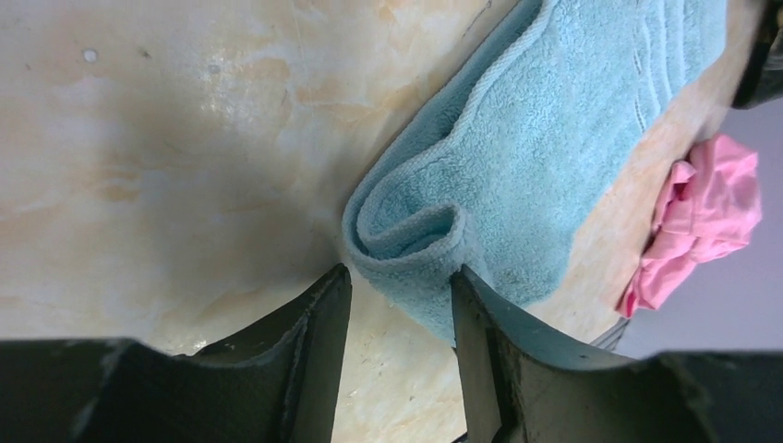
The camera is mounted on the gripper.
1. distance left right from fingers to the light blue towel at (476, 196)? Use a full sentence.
Measured sideways from the fingers, the position of the light blue towel at (476, 196) is 3.3cm to the right.
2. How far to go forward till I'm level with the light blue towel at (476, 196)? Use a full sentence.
The along-axis distance from the fingertips to the light blue towel at (476, 196) works out to 3.5cm.
